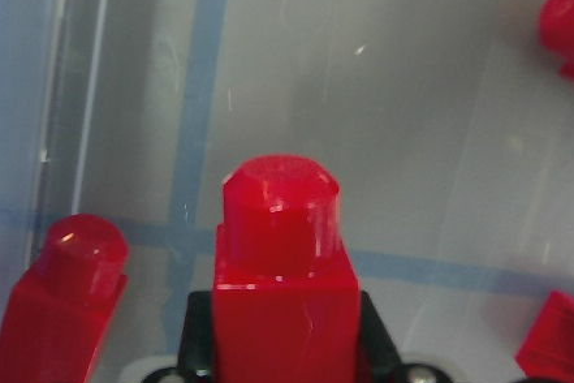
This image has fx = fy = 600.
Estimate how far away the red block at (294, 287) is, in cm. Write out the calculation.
True size ~ 3.2 cm
Endpoints: (214, 287), (358, 287)
Size in the image = 358 - 214 = 144 px
Distance = focal length * true size / size in the image = 600 * 3.2 / 144 = 13.3 cm
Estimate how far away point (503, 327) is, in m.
0.224
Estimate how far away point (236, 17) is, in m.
0.199
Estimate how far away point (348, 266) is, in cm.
13.9
